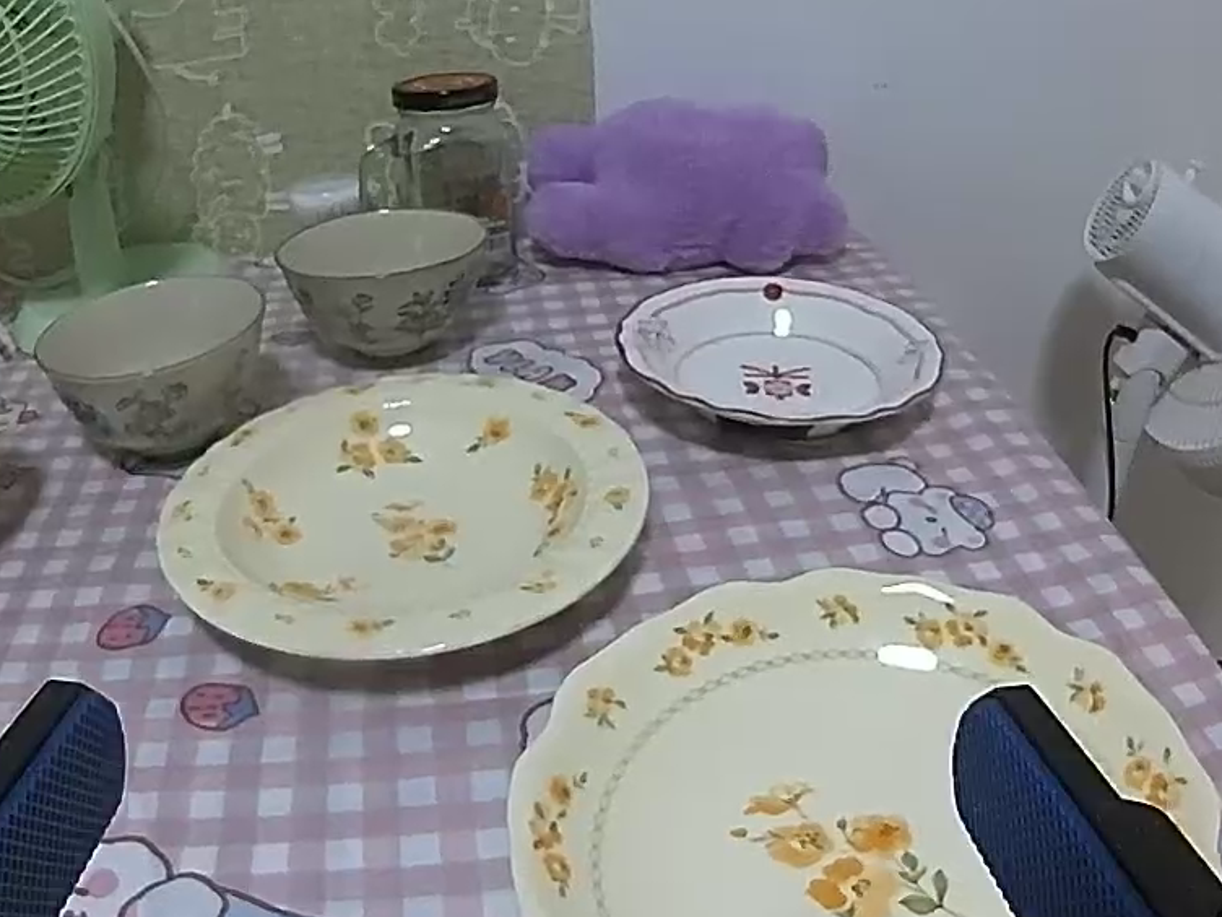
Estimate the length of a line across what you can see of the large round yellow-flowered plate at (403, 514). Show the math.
True size ~ 20.0 cm
Opposite edges: (158, 558), (647, 482)
Size in the image = sqrt((647 - 158)**2 + (558 - 482)**2) = 495 px
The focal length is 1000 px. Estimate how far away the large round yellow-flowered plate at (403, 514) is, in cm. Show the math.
Depth = focal length * true size / size in the image = 1000 * 20.0 / 495 = 40.4 cm
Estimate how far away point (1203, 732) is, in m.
0.30
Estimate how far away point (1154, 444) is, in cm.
70.0
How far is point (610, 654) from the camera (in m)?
0.32
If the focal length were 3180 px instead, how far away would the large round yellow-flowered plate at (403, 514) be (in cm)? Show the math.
Depth = focal length * true size / size in the image = 3180 * 20.0 / 495 = 128.5 cm
